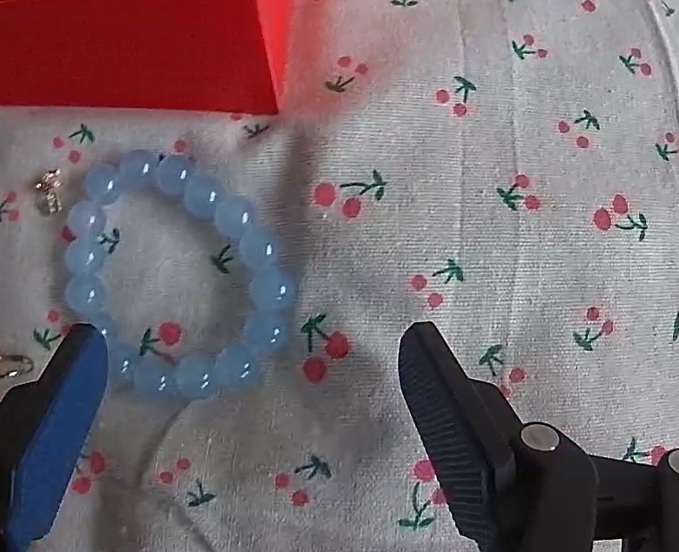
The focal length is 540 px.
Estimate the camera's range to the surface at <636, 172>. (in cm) 14.3cm
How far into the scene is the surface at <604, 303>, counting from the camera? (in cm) 13.7cm
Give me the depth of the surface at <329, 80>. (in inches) 5.8in
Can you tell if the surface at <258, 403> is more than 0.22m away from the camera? nope
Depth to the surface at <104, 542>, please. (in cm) 12.1cm
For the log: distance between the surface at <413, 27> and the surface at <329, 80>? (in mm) 32mm
